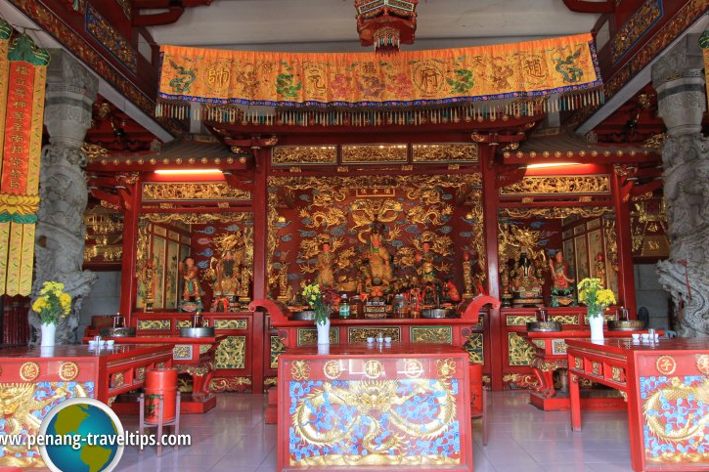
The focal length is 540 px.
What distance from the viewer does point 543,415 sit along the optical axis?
16.9 feet

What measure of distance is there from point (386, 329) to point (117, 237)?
5.73 metres

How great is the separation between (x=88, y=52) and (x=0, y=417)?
3.95 metres

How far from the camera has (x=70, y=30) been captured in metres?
5.46

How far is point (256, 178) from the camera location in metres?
7.30

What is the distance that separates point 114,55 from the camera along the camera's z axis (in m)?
6.36

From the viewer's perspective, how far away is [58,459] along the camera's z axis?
3.09m

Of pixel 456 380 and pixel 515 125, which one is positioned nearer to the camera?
pixel 456 380

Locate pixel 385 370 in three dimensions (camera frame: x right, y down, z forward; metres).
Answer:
(0.20, 0.86, 3.45)

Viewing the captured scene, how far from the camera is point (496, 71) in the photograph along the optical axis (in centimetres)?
635

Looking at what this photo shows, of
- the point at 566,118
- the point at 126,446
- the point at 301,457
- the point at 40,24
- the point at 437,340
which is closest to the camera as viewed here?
the point at 301,457

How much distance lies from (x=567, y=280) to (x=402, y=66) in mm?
3883

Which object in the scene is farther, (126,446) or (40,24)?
(40,24)

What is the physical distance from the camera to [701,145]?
540 cm

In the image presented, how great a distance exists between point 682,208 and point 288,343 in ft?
14.1

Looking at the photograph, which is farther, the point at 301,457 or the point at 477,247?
the point at 477,247

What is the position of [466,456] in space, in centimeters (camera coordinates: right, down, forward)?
(70, 137, 334)

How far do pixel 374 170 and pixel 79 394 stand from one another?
4.69 meters

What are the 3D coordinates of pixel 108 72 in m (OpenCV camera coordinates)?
(-2.80, -1.86, 6.20)

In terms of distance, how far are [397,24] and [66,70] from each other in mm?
3468

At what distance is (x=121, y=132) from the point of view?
7.86 m

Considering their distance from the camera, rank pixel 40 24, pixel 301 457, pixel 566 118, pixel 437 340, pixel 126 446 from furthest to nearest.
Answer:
1. pixel 566 118
2. pixel 437 340
3. pixel 40 24
4. pixel 126 446
5. pixel 301 457

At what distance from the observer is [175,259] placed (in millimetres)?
9039
